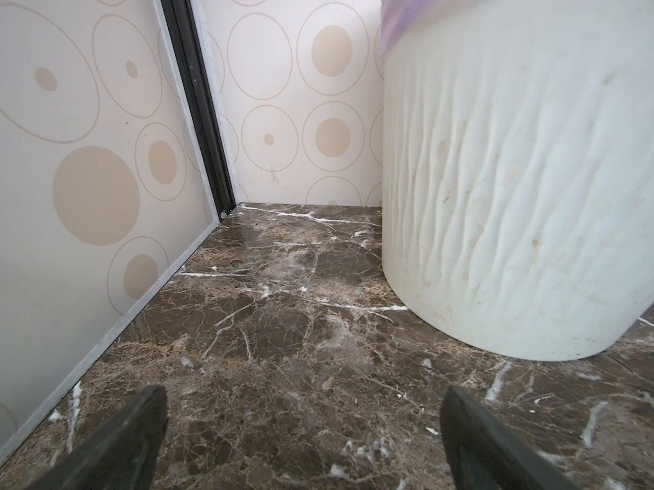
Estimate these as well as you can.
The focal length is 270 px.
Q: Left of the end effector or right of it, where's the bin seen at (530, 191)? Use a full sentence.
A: With respect to the fingers, the bin seen at (530, 191) is located on the right.
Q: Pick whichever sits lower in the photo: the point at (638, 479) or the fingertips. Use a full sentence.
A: The point at (638, 479) is lower in the photo.
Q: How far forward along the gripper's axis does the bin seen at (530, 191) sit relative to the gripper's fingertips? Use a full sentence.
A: The forward offset of the bin seen at (530, 191) from the gripper's fingertips along the tool axis is 8.6 cm.
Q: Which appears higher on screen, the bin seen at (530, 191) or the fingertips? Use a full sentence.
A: The bin seen at (530, 191) is higher in the photo.
